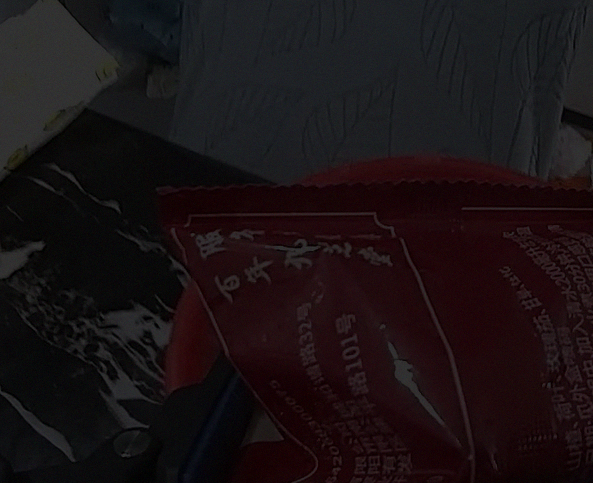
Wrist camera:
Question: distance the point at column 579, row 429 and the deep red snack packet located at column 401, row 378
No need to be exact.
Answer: It comes to 3 cm.

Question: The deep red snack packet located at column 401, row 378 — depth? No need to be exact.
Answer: I'd say 8 cm.

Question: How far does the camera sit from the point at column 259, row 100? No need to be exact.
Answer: I'd say 51 cm.

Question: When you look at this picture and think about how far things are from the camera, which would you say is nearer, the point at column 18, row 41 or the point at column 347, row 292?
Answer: Should be the point at column 347, row 292.

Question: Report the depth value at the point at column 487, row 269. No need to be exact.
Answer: Approximately 9 cm.

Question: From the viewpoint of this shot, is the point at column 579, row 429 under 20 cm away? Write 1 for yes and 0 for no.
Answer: 1

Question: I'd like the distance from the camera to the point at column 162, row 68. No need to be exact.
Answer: Approximately 160 cm.

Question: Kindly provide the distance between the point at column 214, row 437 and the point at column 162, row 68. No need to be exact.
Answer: The distance is about 168 cm.

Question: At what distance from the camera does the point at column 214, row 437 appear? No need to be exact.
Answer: Its depth is about 8 cm.

